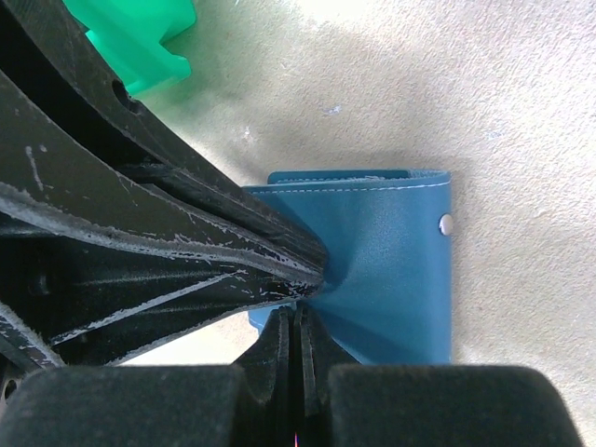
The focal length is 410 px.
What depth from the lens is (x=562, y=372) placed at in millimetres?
129

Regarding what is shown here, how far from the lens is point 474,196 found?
0.128 m

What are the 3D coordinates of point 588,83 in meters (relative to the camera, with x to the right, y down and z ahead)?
(0.077, -0.037, 0.106)

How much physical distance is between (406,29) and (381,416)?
0.123 m

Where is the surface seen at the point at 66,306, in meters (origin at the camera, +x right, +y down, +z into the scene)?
(-0.059, 0.021, 0.102)

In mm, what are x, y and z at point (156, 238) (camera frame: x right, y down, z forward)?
(-30, 3, 85)

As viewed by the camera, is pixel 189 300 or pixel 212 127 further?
pixel 212 127

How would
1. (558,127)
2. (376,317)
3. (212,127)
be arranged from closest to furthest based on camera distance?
(558,127) < (376,317) < (212,127)

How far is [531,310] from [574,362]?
21 millimetres

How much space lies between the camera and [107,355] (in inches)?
4.63

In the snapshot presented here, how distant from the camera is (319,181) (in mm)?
150

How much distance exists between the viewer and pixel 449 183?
12.3 centimetres

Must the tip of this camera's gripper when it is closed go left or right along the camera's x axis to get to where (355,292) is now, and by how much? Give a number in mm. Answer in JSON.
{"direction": "right", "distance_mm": 20}

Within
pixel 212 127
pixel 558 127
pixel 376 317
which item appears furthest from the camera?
pixel 212 127

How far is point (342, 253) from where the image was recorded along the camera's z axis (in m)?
0.136

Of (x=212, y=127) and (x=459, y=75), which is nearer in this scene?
(x=459, y=75)

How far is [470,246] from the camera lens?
0.438ft

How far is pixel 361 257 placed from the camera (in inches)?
5.23

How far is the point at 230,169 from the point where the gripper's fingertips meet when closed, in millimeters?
66

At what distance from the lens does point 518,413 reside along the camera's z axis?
3.2cm

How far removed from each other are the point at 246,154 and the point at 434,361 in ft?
0.352

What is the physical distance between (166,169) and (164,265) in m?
0.026

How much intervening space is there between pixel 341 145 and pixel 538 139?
0.206 ft

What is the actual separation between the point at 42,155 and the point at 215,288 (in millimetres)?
66

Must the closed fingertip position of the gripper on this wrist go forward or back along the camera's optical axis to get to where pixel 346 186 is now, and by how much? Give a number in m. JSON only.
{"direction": "back", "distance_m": 0.019}

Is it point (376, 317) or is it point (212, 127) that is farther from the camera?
point (212, 127)

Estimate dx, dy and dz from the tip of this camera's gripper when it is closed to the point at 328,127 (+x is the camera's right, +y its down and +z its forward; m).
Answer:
(0.011, -0.063, 0.000)
